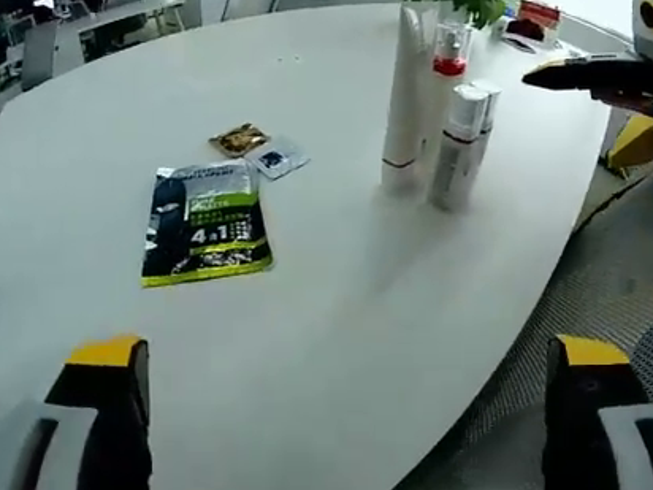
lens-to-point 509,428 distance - 0.182m
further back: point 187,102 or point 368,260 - point 187,102
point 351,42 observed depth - 0.750m
